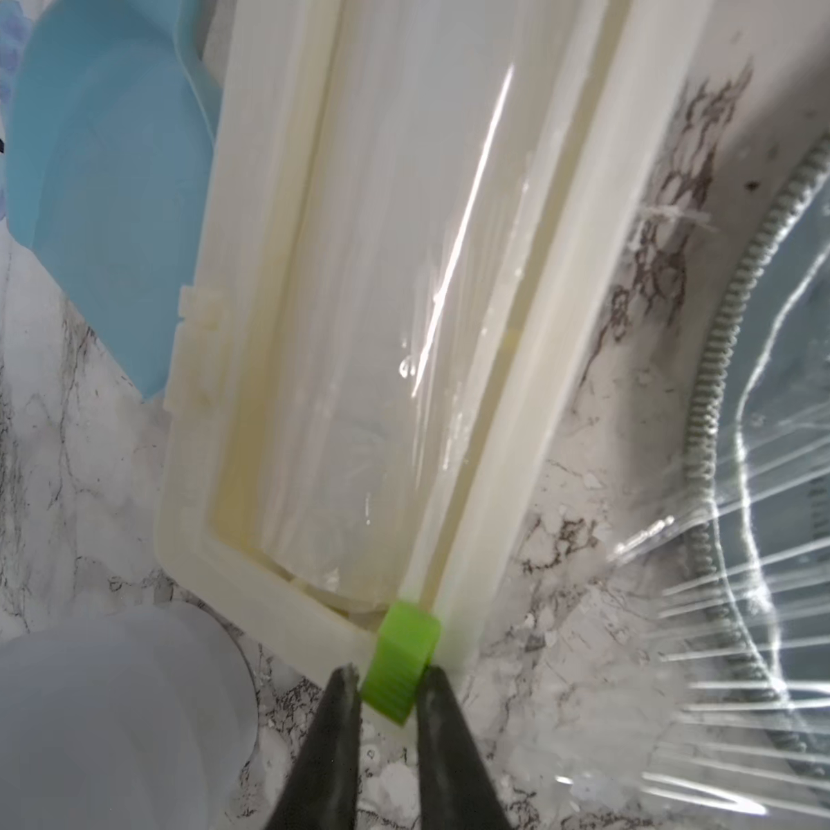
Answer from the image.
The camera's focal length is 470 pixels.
The left/right gap between the gripper fingers and the plastic wrap at (824, 689) measures 0.123 m to the right.
The distance from the camera to the plastic wrap at (824, 689) is 0.128 m.
For the arm to point straight at the plastic wrap at (824, 689), its up/down shift in the gripper's own frame is 0.031 m down.
